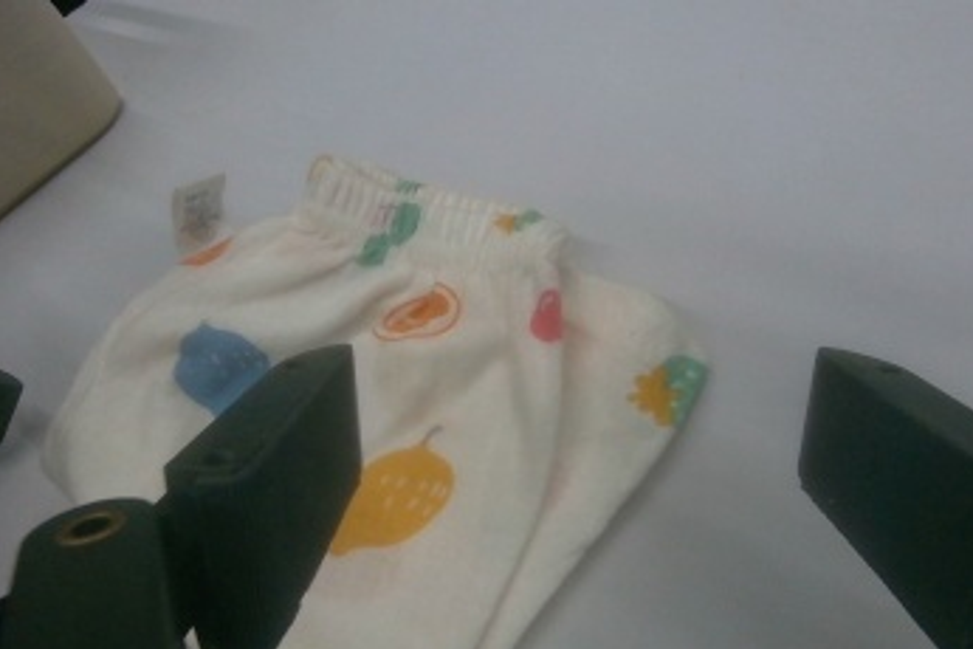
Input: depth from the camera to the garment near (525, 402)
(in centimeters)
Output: 15.7
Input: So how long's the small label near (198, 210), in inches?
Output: 0.9
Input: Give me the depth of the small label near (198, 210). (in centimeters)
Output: 20.2
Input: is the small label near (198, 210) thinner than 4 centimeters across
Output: yes
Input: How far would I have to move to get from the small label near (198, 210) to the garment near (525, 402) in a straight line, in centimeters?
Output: 13.1
